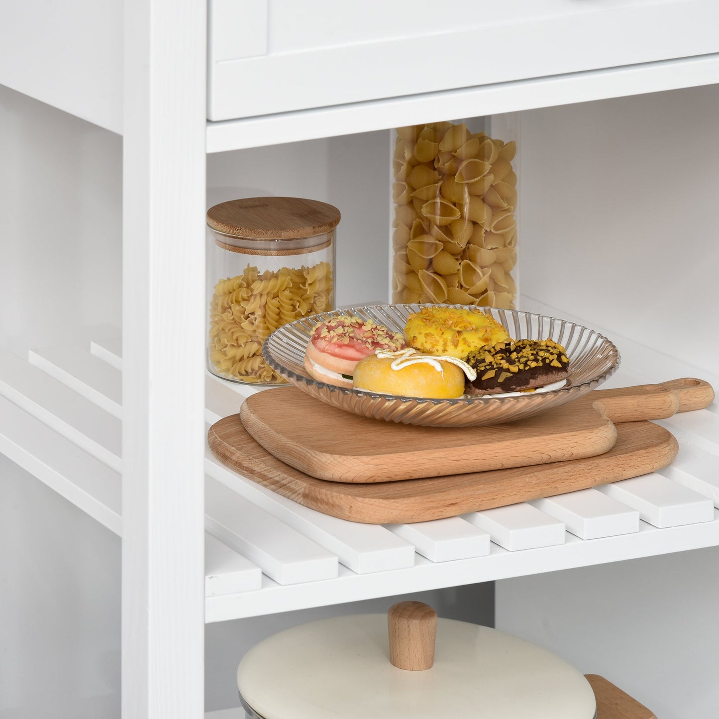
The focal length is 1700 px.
- the bamboo lid located at (x=273, y=217) depth: 1.3 meters
- farther one between the donut located at (x=409, y=377) and the tall glass pasta container located at (x=455, y=213): the tall glass pasta container
- camera range to the surface at (x=674, y=610): 1.3 meters
- the glass jar with bamboo lid located at (x=264, y=277) range from camera: 1.3 meters
- estimated 3D distance, the ribbed glass dish located at (x=452, y=410) to the bamboo lid located at (x=273, y=217): 0.3 meters
- camera-to-chocolate donut with nuts located at (x=517, y=366) distance: 1.2 meters
